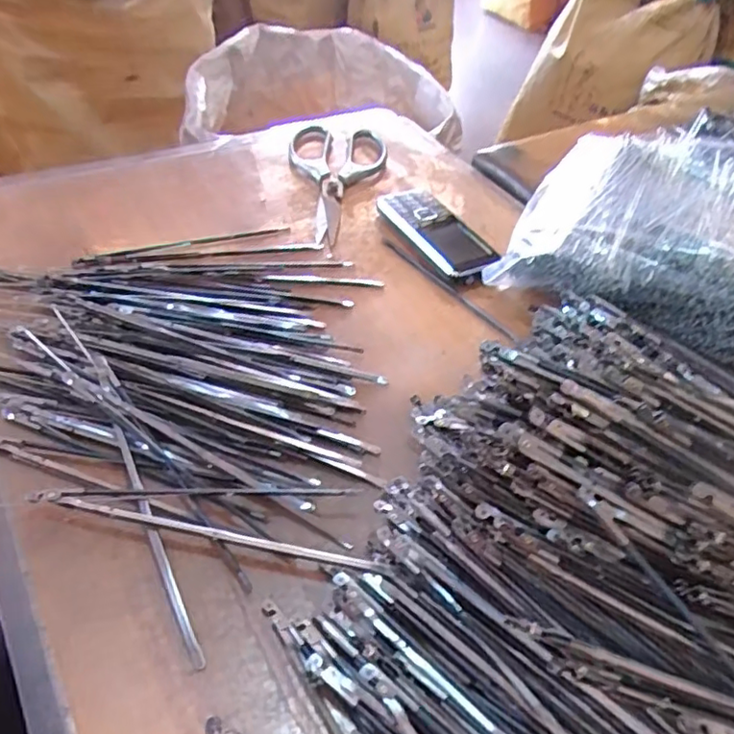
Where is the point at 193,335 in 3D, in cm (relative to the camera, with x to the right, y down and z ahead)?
(-11.6, -2.1, 40.5)

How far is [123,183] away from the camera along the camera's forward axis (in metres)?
0.53

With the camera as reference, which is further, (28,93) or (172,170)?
(28,93)

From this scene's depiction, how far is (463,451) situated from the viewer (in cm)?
28.7

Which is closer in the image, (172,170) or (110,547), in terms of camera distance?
(110,547)

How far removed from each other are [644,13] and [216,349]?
150.0 cm

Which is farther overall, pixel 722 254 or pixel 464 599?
pixel 722 254

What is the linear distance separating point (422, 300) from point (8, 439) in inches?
11.52

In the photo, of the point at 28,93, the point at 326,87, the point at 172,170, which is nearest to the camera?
the point at 172,170

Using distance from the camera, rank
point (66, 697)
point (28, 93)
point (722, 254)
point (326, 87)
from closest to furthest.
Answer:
point (66, 697) < point (722, 254) < point (28, 93) < point (326, 87)

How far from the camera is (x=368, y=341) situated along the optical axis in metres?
0.43

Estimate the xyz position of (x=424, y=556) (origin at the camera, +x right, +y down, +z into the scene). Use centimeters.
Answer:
(2.8, 9.2, 29.3)

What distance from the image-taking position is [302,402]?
1.253 ft

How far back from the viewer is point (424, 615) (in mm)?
289

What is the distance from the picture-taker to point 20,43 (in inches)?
31.46

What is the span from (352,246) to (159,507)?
10.79 inches

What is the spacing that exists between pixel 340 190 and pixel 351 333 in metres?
0.19

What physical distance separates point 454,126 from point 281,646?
2.157 feet

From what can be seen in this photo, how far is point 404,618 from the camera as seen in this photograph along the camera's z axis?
288mm

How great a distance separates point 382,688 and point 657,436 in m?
0.16

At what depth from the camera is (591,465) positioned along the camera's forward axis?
263 mm

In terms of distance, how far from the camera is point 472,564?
0.954ft

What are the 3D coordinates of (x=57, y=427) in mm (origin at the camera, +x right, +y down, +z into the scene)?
(-181, 35, 355)
